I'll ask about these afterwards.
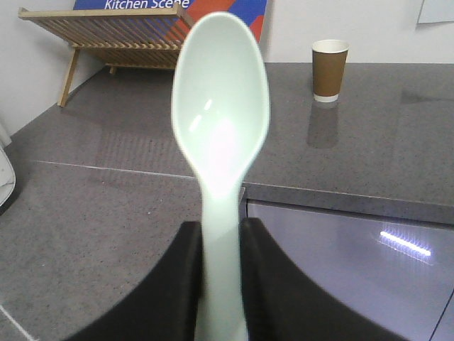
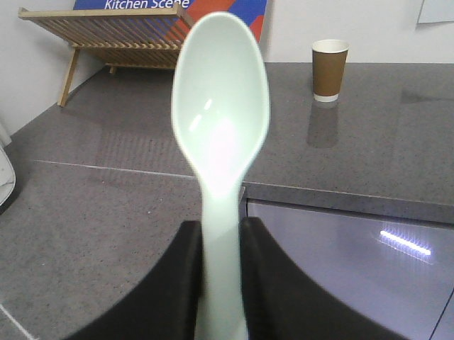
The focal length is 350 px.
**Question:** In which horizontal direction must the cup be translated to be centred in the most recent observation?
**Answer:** left

